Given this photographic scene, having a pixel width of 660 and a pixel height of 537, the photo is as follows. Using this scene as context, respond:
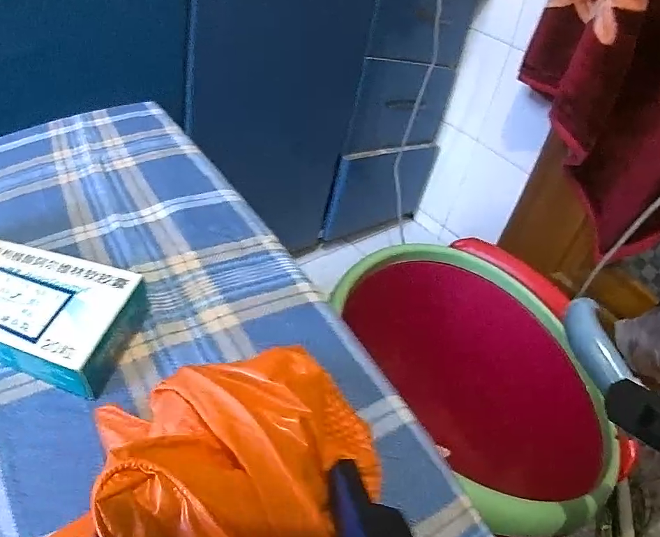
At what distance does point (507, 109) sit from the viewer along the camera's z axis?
3.304 feet

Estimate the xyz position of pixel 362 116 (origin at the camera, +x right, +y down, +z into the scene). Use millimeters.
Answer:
(79, -336, 908)

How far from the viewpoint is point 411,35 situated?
845mm

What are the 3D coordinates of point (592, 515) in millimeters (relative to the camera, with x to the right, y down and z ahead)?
(161, 128, 186)

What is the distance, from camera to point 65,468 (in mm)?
109

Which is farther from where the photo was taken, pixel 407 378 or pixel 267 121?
pixel 267 121

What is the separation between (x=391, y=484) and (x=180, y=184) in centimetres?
19.7

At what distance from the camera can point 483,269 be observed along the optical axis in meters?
0.37

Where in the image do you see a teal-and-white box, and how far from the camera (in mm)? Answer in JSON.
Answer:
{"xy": [37, 315], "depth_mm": 130}

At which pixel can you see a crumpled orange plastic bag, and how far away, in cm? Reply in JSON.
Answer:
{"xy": [226, 469], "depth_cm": 8.7}

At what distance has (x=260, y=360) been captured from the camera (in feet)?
0.38

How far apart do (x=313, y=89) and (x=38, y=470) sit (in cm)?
77.7

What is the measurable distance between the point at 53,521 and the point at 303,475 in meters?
0.08

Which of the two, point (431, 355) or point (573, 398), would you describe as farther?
point (431, 355)

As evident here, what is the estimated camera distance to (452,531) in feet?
0.41

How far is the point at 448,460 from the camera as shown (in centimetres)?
44.2

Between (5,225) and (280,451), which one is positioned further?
(5,225)

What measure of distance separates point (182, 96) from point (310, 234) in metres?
0.53

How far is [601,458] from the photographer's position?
0.24 metres
